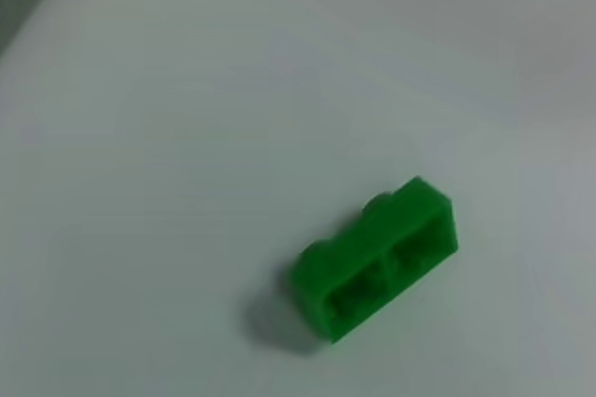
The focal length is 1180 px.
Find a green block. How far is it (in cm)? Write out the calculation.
Position in the image: (374, 257)
Edge pixels: (299, 311), (448, 199)
Apparent size = √((448 − 299)² + (311 − 199)²) = 186 px
Real size ≈ 3.4 cm
Distance from the camera = focal length × real size ÷ apparent size = 1180 × 3.4 ÷ 186 = 21.6 cm
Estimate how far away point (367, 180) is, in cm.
23.4
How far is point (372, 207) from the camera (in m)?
0.227
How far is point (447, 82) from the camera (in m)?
0.237
